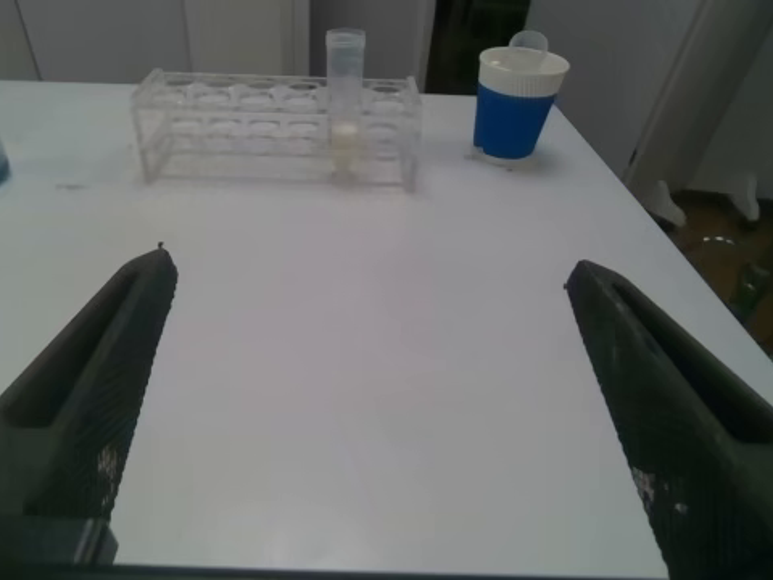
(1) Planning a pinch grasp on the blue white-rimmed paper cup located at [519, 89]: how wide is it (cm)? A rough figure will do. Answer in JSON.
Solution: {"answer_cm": 6}
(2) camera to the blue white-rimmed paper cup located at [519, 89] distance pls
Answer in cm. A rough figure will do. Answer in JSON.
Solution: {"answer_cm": 45}
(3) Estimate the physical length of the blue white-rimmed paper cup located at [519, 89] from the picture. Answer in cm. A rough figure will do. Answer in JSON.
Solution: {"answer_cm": 10}
